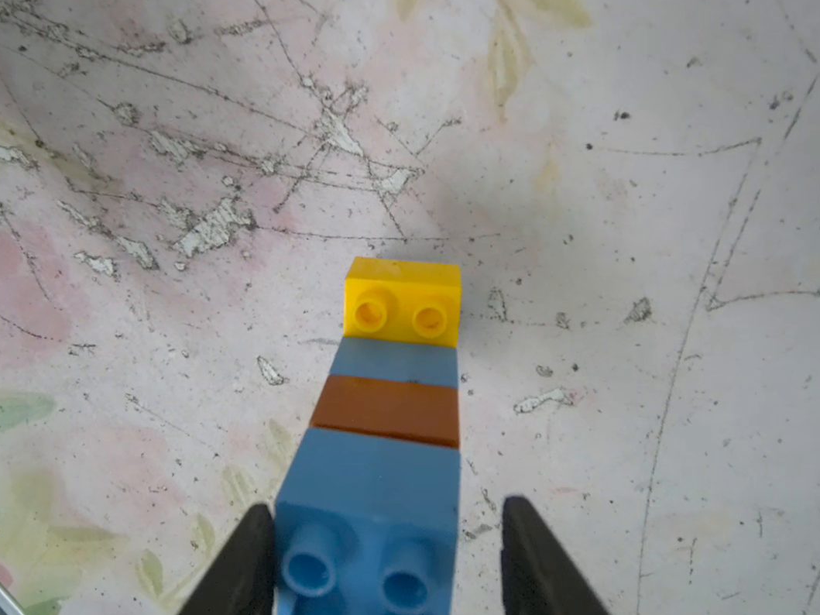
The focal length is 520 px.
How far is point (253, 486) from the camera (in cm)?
23.6
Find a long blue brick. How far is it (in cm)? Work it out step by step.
Pixel: (370, 493)
Edges: (279, 569), (453, 574)
Apparent size = √((453 - 279)² + (574 - 569)²) = 174 px
Real size ≈ 2.8 cm
Distance = focal length · real size / apparent size = 520 · 2.8 / 174 = 8.4 cm
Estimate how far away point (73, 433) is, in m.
0.244
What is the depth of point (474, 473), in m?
0.217
